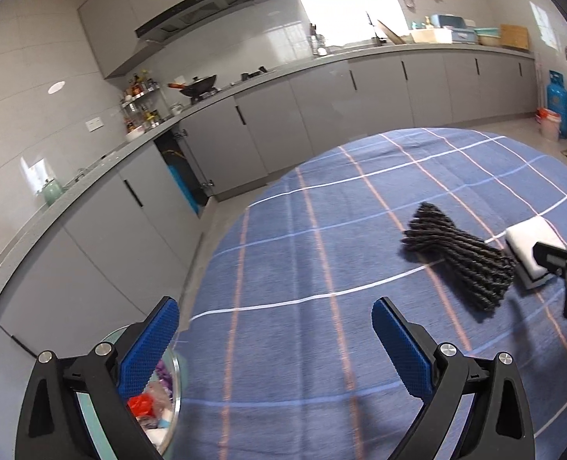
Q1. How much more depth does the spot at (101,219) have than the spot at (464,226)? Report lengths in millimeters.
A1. 485

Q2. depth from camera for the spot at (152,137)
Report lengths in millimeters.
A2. 1120

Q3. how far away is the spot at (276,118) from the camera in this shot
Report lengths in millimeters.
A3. 1513

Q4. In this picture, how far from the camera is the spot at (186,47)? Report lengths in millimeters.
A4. 1525

